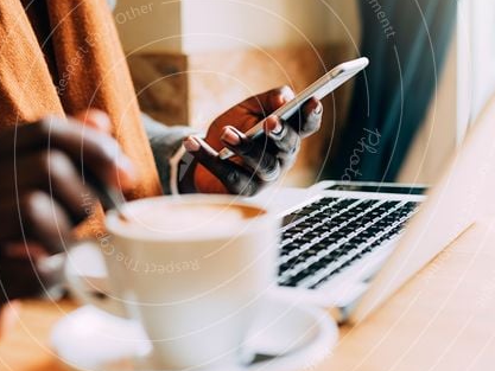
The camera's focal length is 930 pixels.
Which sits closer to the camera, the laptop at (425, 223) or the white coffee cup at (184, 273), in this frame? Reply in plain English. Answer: The white coffee cup is the nearer one.
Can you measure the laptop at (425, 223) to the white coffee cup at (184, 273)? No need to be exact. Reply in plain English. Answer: My estimate is 191 mm.
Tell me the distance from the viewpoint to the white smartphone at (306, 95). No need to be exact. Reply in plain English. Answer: The camera is 634 mm from the white smartphone at (306, 95).
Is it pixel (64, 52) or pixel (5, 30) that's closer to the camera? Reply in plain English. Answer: Pixel (5, 30), I think.
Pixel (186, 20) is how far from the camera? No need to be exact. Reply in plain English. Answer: Roughly 714 mm from the viewpoint.
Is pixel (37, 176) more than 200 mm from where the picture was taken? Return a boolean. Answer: true
